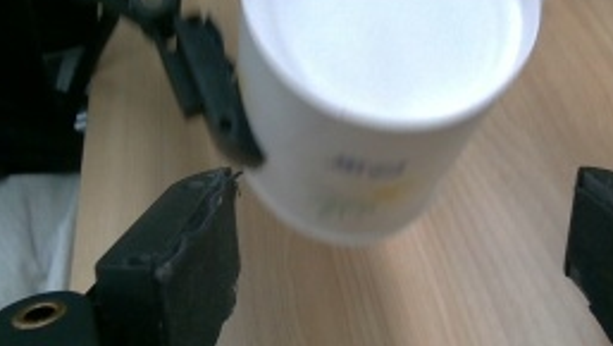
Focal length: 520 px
> How much distance separates the camera from pixel column 559, row 84?
About 289 mm.
> What distance separates pixel column 70, row 91 from the camera?
About 363 mm.
> what is the distance from camera to pixel column 578, row 58 minus the distance to pixel column 170, row 223
About 217 mm.
